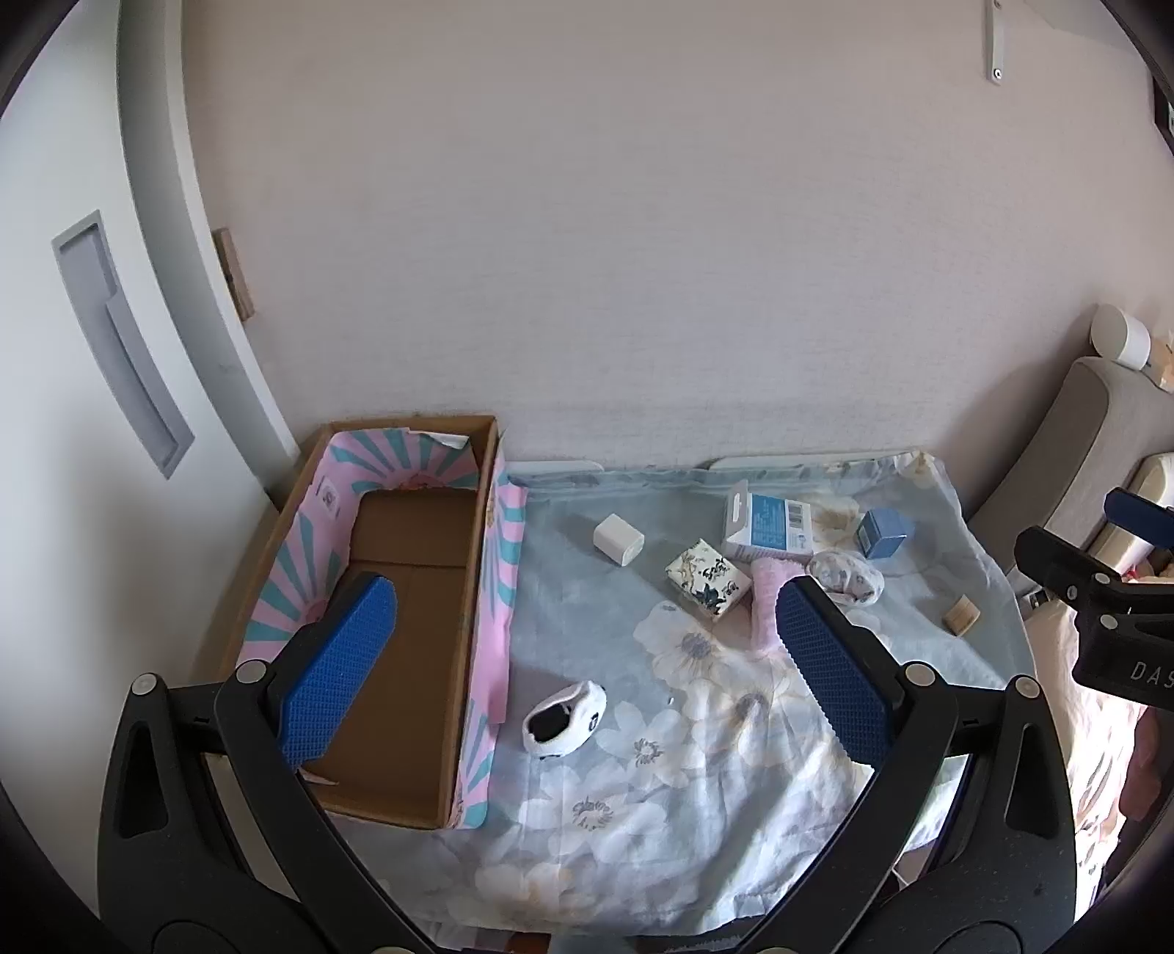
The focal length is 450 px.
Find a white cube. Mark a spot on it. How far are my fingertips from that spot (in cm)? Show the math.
Where the fingertips would meet: pixel (583, 595), depth ≈ 13.1 cm
White cube: pixel (618, 540), depth ≈ 41.5 cm
Ahead = object depth - fingertip depth = 41.5 - 13.1 = 28.4 cm
Right of the fingertips ≈ 3.2 cm
Down from the fingertips ≈ 2.3 cm
Distance = √(ahead² + right² + down²) = √(28.4² + 3.2² + 2.3²) = 28.7 cm
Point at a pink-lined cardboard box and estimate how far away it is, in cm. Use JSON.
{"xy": [412, 588], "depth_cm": 39.9}
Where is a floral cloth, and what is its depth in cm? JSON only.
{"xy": [661, 734], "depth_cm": 30.4}
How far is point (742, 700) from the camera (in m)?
0.320
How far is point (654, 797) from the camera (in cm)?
26.7
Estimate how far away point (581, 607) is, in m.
0.387
